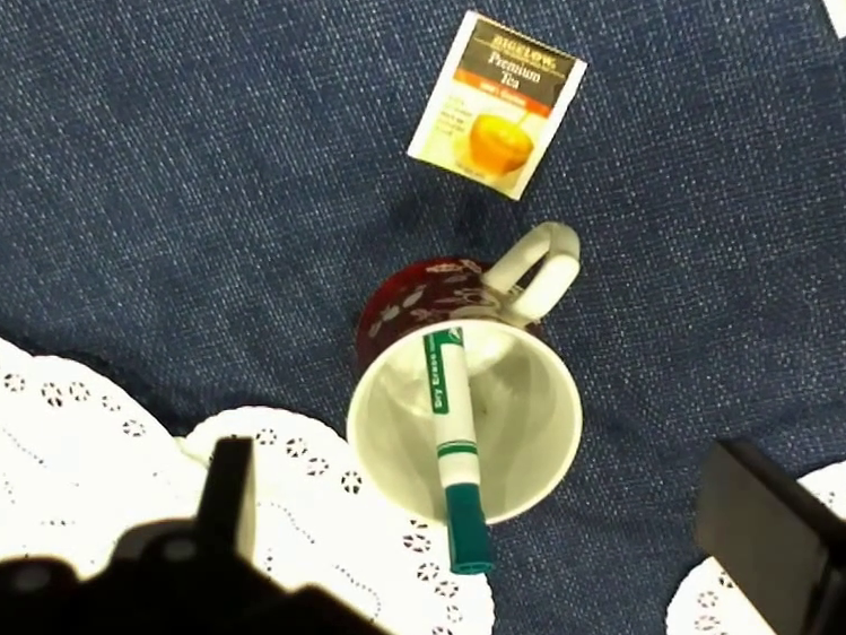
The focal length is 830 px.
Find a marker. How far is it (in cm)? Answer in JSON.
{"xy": [455, 435], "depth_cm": 35.8}
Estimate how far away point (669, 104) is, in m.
0.362
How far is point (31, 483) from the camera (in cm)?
45.8
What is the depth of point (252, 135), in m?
0.379
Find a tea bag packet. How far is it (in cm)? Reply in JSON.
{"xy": [499, 107], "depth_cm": 36.4}
